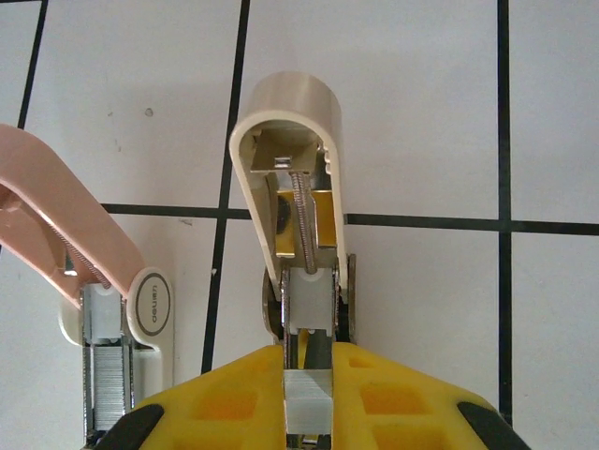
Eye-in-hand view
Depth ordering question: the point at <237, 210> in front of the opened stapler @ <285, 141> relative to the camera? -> No.
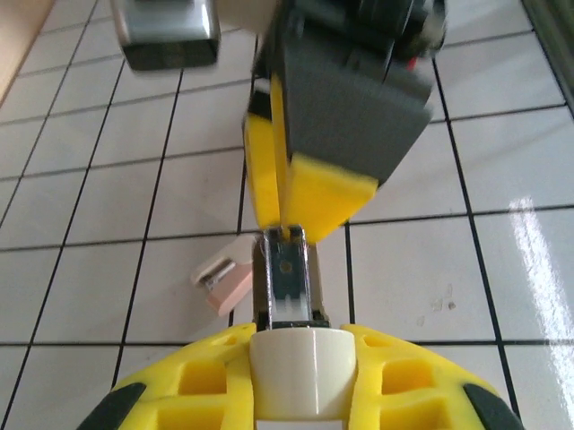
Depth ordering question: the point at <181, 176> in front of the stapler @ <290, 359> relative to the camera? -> No.
